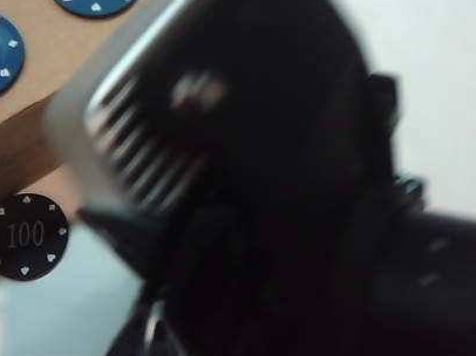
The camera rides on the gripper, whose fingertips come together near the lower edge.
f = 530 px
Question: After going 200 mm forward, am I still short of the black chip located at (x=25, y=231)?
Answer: No

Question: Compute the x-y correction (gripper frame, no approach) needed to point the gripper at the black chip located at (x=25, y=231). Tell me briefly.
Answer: Shift 70 mm to the left and 80 mm down.

